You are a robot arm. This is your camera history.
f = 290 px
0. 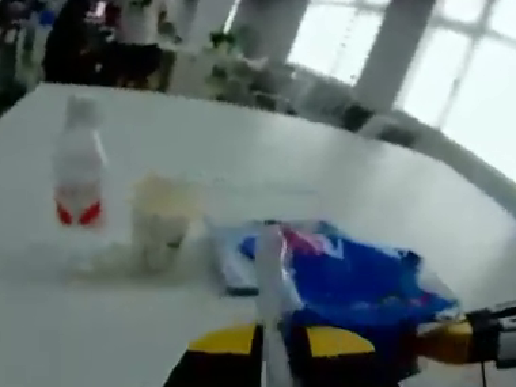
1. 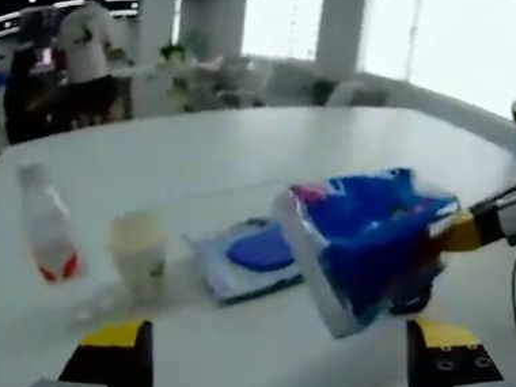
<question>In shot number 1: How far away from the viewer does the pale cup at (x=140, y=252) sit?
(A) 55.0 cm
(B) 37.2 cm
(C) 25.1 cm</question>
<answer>C</answer>
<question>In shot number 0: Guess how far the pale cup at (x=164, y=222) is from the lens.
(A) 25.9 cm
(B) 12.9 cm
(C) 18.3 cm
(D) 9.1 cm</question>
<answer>A</answer>
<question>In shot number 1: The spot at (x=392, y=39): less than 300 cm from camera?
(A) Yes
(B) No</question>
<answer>A</answer>
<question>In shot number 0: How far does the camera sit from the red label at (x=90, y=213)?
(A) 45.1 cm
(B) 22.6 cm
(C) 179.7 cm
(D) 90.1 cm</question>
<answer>B</answer>
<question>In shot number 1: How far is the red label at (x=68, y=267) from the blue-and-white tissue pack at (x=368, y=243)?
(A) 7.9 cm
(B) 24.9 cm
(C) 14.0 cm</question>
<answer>B</answer>
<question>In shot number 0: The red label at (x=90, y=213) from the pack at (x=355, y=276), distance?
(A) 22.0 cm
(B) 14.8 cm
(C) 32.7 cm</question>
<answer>A</answer>
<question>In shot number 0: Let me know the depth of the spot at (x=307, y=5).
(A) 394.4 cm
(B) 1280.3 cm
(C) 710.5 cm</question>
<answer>A</answer>
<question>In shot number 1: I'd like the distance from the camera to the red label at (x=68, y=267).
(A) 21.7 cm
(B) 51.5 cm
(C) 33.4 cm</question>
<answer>A</answer>
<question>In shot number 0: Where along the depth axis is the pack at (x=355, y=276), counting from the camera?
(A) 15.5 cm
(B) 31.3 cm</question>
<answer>A</answer>
